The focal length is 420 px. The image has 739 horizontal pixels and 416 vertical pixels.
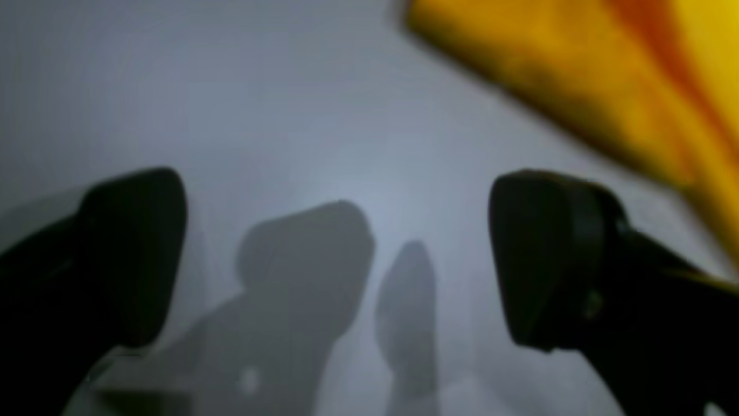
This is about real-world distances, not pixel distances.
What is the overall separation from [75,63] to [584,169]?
205mm

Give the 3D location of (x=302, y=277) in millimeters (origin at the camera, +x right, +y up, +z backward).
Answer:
(-22, -22, -135)

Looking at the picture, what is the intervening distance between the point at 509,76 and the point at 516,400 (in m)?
0.134

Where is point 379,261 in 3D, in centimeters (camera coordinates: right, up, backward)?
(0.3, -1.9, -14.8)

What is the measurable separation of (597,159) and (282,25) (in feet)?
0.524

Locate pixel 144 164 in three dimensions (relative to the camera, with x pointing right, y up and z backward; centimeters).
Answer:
(-6.3, 1.2, -11.6)

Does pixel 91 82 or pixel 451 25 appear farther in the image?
pixel 451 25

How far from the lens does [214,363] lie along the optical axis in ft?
0.395

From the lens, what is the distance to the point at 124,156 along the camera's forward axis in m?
0.113

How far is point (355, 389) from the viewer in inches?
5.49

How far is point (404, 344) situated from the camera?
15.0cm

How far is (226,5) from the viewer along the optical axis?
13.2cm

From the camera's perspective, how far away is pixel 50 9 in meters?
0.108

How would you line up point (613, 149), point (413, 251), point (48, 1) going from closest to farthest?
1. point (48, 1)
2. point (413, 251)
3. point (613, 149)

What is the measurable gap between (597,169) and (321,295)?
0.498 ft

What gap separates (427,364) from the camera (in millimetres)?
153

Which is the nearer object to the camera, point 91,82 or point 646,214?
point 91,82

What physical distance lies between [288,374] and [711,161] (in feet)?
0.819

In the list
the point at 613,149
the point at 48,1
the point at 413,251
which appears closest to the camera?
the point at 48,1

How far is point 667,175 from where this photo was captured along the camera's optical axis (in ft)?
0.758

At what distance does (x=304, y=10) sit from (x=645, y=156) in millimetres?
180

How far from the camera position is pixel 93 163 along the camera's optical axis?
110mm

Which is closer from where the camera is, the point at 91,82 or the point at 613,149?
the point at 91,82
